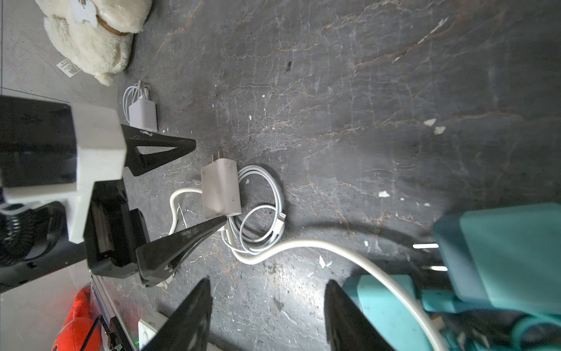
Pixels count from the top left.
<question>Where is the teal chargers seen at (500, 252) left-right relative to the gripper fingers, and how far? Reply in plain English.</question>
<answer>The side-to-side move that centers the gripper on the teal chargers seen at (500, 252) is 110 mm to the right.</answer>
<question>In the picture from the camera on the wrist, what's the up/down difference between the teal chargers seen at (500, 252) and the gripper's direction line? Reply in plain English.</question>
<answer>In the eye-in-hand camera, the up/down gap between the gripper's aim and the teal chargers seen at (500, 252) is 16 mm up.</answer>
